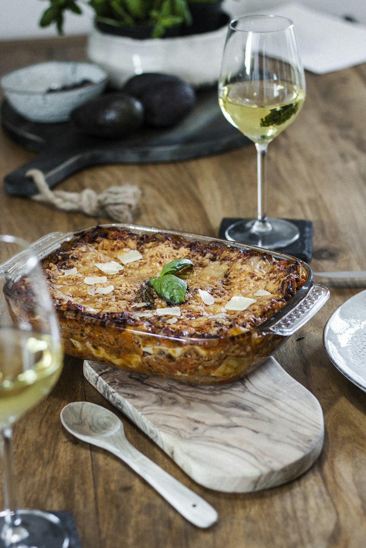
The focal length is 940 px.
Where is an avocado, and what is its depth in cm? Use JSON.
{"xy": [109, 115], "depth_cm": 111.1}
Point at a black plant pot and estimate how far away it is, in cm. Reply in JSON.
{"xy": [138, 30], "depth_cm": 122.7}
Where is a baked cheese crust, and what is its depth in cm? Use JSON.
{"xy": [141, 257], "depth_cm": 83.6}
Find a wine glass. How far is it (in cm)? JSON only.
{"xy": [261, 106], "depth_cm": 90.2}
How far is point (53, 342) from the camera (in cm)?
63.4
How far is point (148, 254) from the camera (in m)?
0.838
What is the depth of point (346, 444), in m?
0.727
